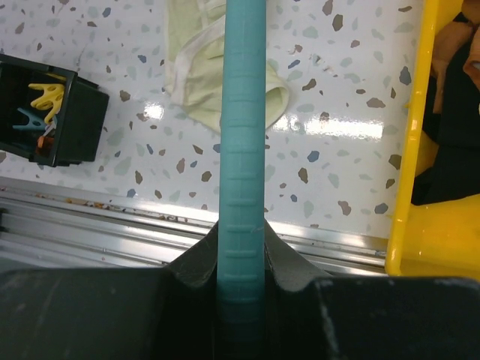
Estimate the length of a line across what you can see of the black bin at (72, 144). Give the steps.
Physical size ≈ 11.8 cm
Opposite edges: (34, 161), (56, 68)
Apparent size = √((56 - 34)² + (161 - 68)²) = 96 px
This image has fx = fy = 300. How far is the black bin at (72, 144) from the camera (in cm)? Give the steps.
Distance from the camera = focal length × physical size / apparent size = 300 × 11.8 / 96 = 36.9 cm
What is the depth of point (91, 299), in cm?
3.2
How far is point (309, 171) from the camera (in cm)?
36.5
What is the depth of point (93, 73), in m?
0.433
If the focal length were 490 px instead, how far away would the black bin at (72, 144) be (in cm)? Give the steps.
Distance from the camera = focal length × physical size / apparent size = 490 × 11.8 / 96 = 60.2 cm
